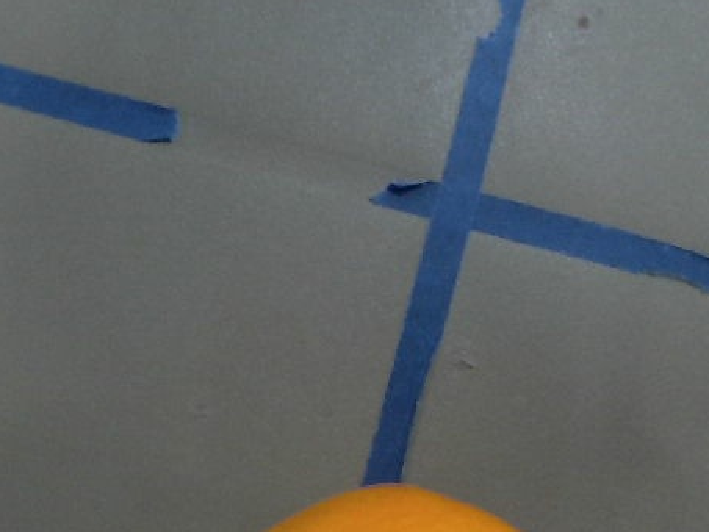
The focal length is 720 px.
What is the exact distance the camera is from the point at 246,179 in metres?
0.180

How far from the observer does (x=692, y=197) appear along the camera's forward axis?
18.5 cm

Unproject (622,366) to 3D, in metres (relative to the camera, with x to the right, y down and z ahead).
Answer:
(0.065, 0.025, 0.177)

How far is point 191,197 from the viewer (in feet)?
0.584

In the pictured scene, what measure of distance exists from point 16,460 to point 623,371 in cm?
14.5

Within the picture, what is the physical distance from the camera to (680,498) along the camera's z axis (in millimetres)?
173

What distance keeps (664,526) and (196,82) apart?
15.7cm

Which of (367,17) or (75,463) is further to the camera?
(367,17)

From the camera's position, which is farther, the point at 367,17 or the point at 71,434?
the point at 367,17

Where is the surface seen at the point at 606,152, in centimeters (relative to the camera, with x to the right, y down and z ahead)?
(6.4, -2.9, 18.6)

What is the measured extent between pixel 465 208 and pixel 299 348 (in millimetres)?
54

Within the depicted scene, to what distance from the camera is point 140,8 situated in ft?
0.608

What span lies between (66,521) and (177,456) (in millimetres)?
29

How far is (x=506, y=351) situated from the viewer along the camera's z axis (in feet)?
0.578

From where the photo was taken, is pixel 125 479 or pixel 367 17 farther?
pixel 367 17

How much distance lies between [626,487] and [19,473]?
0.142 meters

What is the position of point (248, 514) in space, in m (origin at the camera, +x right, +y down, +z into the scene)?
(-0.025, 0.057, 0.167)

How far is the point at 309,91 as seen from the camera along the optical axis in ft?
0.604

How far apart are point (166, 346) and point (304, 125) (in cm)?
6.4

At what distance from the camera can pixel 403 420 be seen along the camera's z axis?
0.172 m

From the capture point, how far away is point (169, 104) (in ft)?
0.596
